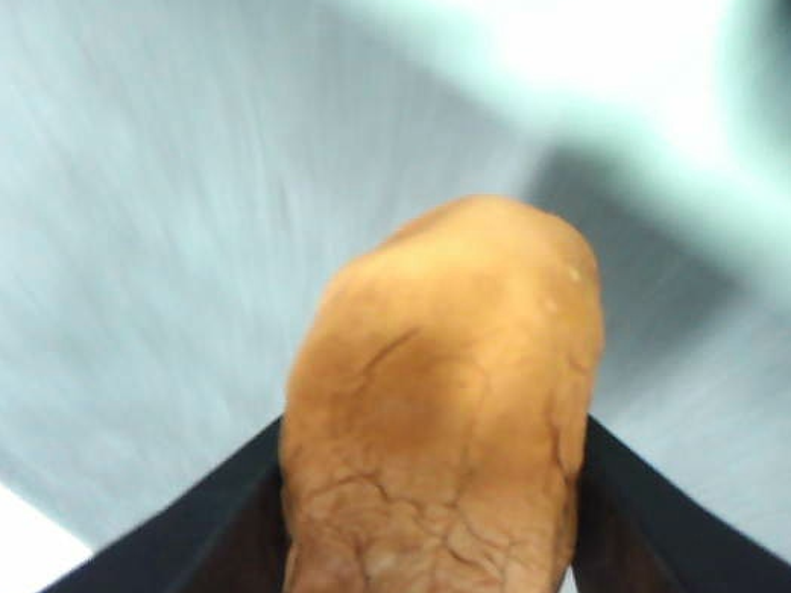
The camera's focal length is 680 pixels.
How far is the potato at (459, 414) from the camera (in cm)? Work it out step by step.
Physical size ≈ 4.3 cm
Endpoints: (284, 410), (586, 418)
Size in pixels = √((586 − 284)² + (418 − 410)²) = 302 px
Depth = focal length × physical size ÷ size in pixels = 680 × 4.3 ÷ 302 = 9.7 cm
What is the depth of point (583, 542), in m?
0.097
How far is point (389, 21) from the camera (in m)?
0.189
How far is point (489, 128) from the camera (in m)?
0.189
